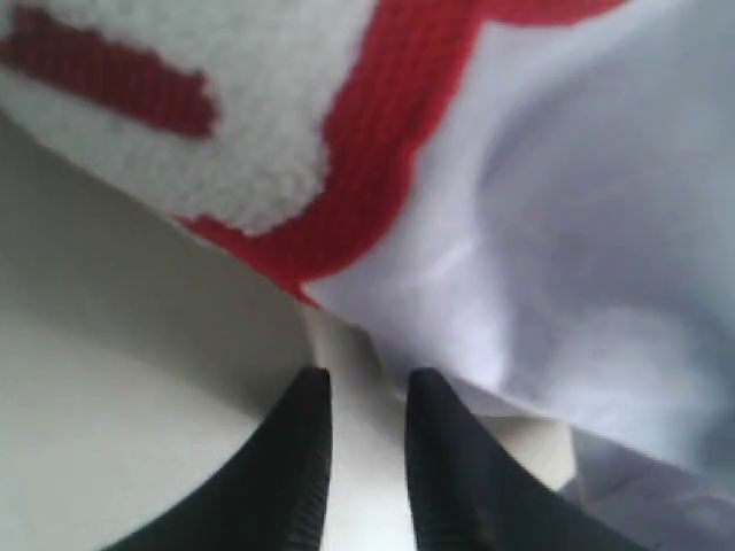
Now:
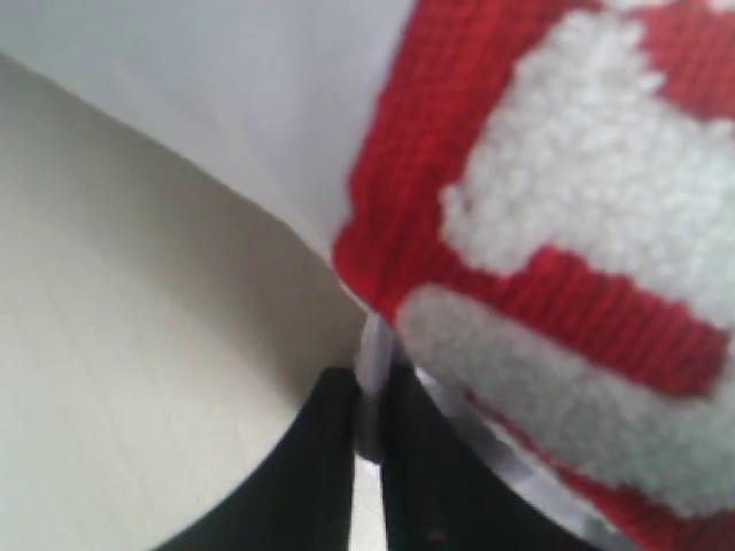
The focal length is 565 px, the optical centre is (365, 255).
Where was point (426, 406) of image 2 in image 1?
on the gripper
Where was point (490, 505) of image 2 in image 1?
on the gripper
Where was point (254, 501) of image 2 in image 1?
on the gripper
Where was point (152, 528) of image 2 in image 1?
out of view
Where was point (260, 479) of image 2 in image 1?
on the gripper
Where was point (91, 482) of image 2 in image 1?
out of view
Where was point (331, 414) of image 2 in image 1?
on the gripper
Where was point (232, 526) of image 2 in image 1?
on the gripper
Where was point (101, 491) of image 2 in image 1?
out of view
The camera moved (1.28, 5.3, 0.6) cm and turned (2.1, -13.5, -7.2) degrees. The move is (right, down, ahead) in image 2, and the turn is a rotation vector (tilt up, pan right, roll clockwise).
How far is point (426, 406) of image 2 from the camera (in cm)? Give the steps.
Match in image 1: it moves with the camera, so can't triangulate
Estimated depth ≈ 9.8 cm
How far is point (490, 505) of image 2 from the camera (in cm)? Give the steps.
Match in image 1: it moves with the camera, so can't triangulate
Estimated depth ≈ 7.0 cm
